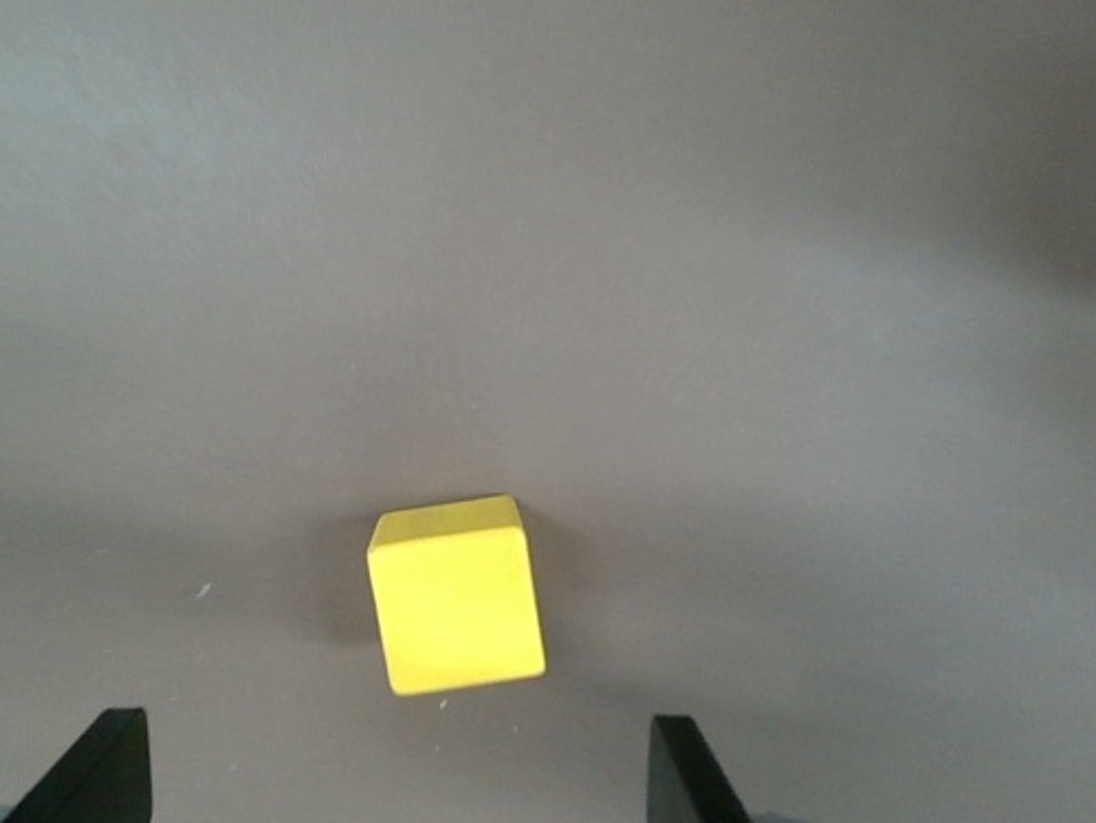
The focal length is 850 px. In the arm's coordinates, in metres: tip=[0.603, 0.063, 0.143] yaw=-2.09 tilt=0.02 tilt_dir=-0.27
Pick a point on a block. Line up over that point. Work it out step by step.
Block: at (450, 566)
Spot straight below the gripper: (427, 585)
Error right in the picture ≈ 0.007 m
Error up in the picture ≈ 0.005 m
Picture right, in the arm's axes = (cos(yaw), sin(yaw)) = (cos(-2.09), sin(-2.09)) = (-0.496, -0.868)
Picture up, in the arm's axes = (-sin(yaw), cos(yaw)) = (0.868, -0.496)
Move = error right * picture right + error up * picture up = 0.007 * (-0.496, -0.868) + 0.005 * (0.868, -0.496) = (0.001, -0.009) m
Goal = tip + move = (0.603, 0.063) + (0.001, -0.009) = (0.604, 0.054) m
Distance to move = sqrt(0.001^2 + (-0.009)^2) = 0.009 m
Lined up before moving (within 0.02 m)? 0.009 < 0.02, so yes
